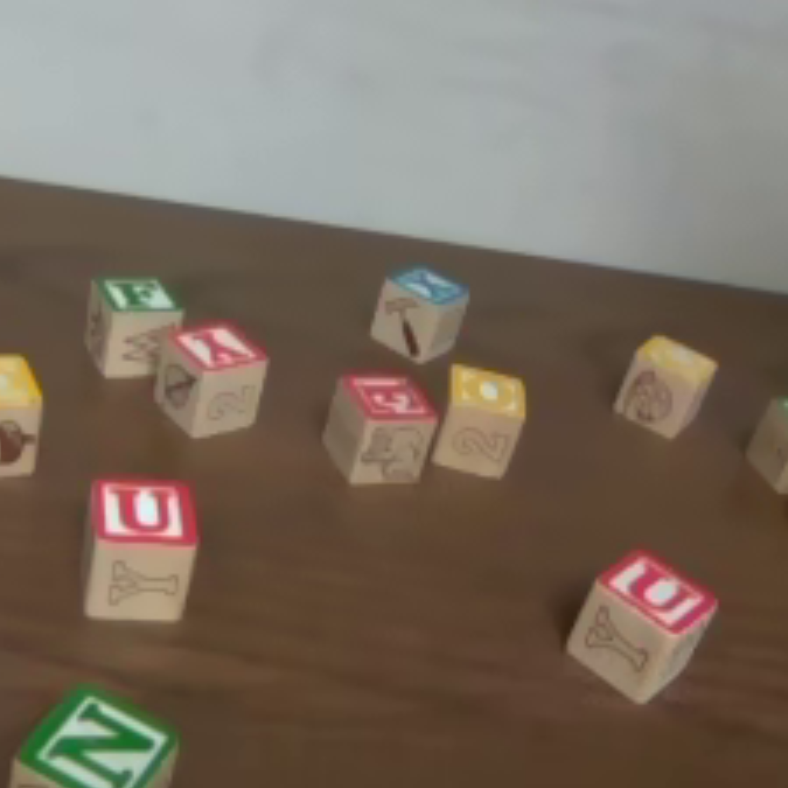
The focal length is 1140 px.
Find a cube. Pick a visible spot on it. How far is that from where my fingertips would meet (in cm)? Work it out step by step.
Where the fingertips would meet: at (241, 787), depth ≈ 9.5 cm
Cube: at (646, 614), depth ≈ 34.4 cm
Ahead = object depth − fingertip depth = 34.4 − 9.5 = 24.9 cm
Right of the fingertips ≈ 12.0 cm
Down from the fingertips ≈ 3.6 cm
Distance = √(ahead² + right² + down²) = √(24.9² + 12.0² + 3.6²) = 27.9 cm
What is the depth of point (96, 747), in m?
0.263
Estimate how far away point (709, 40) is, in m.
0.596
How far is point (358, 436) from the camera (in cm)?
41.6
